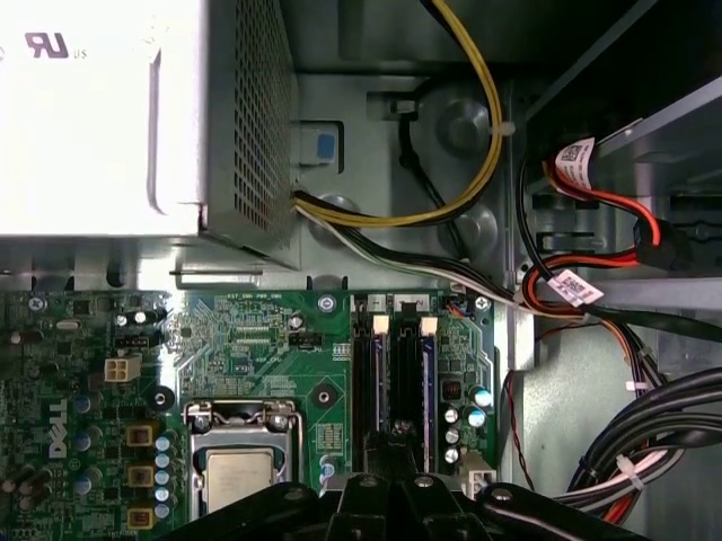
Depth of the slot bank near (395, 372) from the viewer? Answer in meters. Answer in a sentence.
The distance from the camera to the slot bank near (395, 372) is 0.201 m.

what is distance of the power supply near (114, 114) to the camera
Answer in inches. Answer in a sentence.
The power supply near (114, 114) has a depth from the camera of 2.7 in.

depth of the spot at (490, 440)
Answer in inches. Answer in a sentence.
Along the camera's viewing axis, the spot at (490, 440) is 8.2 in out.

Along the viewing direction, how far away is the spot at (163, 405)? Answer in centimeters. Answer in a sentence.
The camera sees the spot at (163, 405) at a depth of 20.4 cm.

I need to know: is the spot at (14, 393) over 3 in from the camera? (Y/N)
Y

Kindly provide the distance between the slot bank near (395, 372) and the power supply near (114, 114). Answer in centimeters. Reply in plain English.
Straight-line distance, the slot bank near (395, 372) to the power supply near (114, 114): 15.9 cm.

